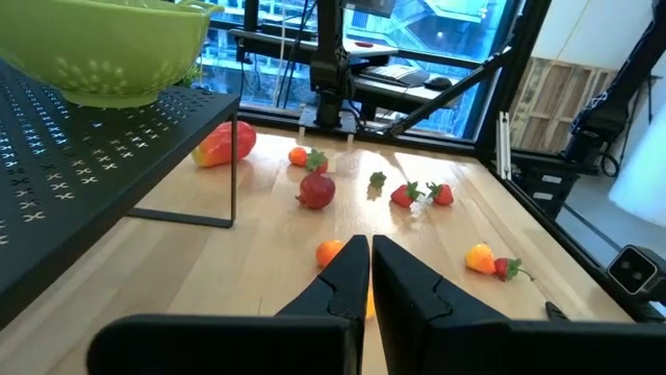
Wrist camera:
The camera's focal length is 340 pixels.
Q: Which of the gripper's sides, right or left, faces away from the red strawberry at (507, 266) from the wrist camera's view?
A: Left
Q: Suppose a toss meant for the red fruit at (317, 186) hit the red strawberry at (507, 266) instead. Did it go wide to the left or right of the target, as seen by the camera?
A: Right
